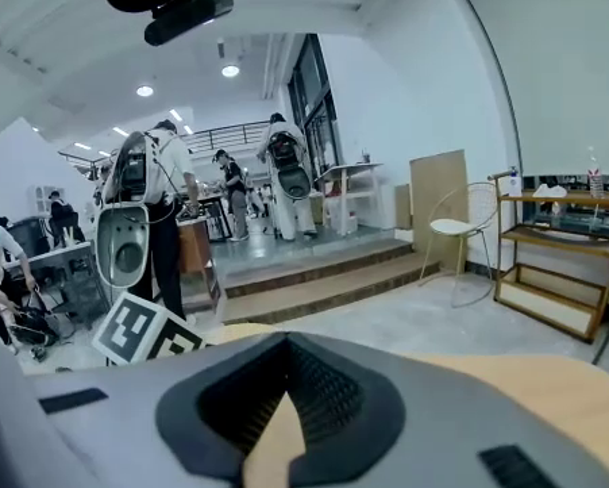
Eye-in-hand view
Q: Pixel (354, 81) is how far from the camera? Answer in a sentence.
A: The depth is 2.25 m.
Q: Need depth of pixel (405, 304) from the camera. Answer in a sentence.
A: That's 1.30 m.
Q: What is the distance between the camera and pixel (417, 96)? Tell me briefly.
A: About 1.49 m.
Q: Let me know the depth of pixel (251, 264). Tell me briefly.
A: Around 1.97 m.
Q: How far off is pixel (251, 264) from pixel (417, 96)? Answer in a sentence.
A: They're about 2.24 m apart.
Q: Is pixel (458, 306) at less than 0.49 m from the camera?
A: no
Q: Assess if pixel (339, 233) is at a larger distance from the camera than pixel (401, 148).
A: yes
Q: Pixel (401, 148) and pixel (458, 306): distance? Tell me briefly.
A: Straight line: 1.59 m.
